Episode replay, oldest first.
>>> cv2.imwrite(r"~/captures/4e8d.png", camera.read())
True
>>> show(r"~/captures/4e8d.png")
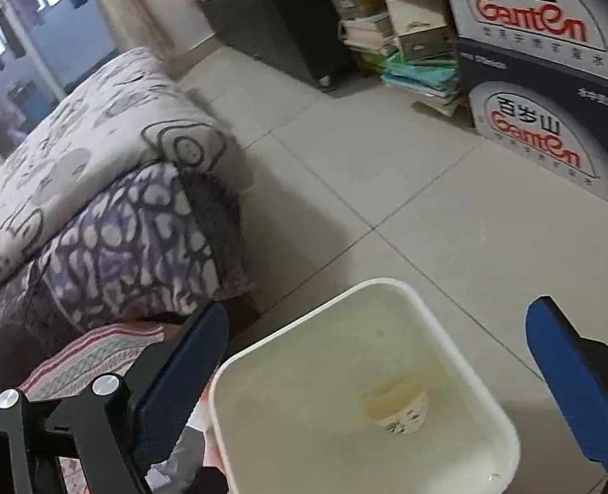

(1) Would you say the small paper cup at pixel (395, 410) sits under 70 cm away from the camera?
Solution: Yep
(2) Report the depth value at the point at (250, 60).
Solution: 179 cm
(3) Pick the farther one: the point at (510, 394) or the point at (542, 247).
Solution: The point at (542, 247)
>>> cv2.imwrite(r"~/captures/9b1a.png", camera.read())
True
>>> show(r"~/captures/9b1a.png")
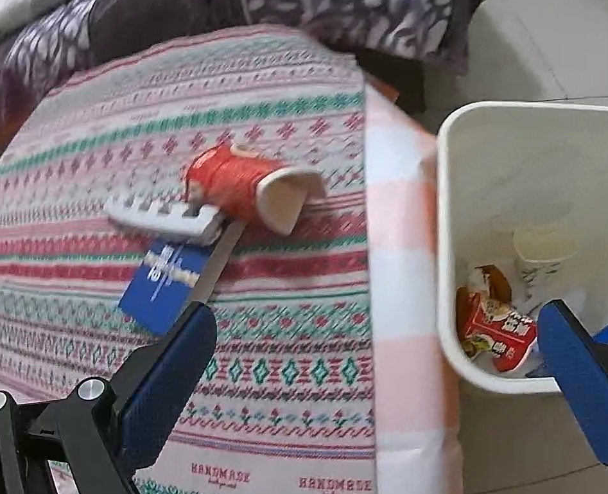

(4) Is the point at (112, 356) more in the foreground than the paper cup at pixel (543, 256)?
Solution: Yep
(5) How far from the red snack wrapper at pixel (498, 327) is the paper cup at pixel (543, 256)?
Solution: 10 cm
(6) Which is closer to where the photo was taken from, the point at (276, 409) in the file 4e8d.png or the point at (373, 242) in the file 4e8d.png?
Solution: The point at (276, 409) in the file 4e8d.png
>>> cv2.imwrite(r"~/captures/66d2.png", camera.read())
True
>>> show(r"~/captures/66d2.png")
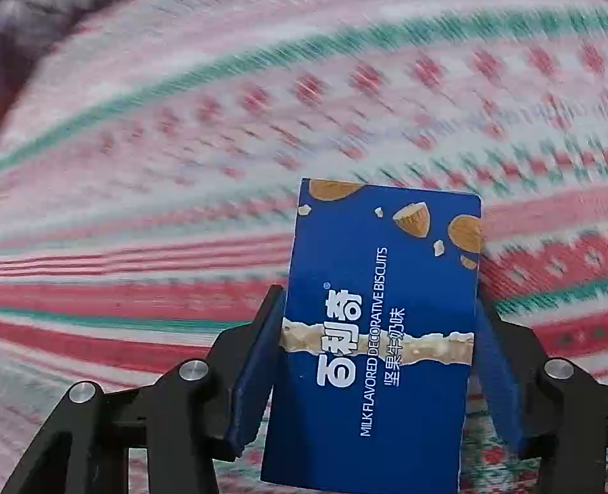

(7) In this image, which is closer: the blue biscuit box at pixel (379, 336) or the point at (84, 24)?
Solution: The blue biscuit box at pixel (379, 336)
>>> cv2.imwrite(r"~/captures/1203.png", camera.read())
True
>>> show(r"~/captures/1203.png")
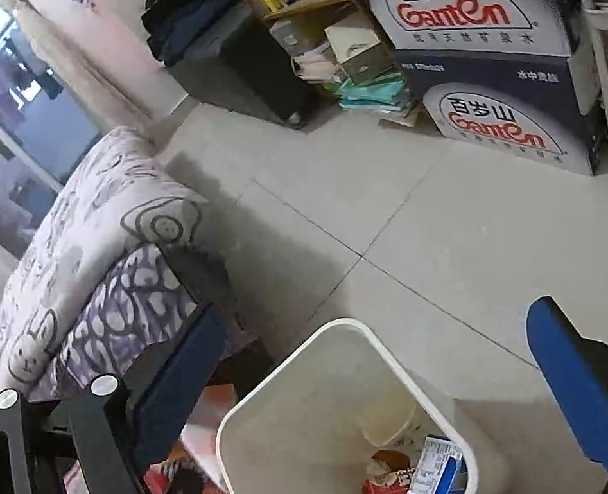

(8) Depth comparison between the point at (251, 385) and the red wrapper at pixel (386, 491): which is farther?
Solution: The point at (251, 385)
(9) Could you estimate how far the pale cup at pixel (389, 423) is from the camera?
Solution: 48 cm
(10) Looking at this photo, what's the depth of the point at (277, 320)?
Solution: 85 cm
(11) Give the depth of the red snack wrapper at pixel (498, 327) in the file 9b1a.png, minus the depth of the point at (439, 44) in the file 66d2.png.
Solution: 22 cm
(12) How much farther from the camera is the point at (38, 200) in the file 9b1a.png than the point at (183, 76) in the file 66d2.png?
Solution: 17 cm
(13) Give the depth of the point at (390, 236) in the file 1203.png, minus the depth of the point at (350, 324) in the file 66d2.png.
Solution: 67 cm
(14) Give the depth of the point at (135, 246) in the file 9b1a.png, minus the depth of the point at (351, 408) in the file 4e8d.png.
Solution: -17 cm
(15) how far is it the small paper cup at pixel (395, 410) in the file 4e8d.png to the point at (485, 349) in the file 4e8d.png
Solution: 17 cm
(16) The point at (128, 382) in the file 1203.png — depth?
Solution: 9 cm
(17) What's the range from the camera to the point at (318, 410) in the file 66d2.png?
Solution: 10 cm
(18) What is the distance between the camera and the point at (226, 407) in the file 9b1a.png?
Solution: 23 cm
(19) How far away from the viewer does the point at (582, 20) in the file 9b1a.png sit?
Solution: 66 cm
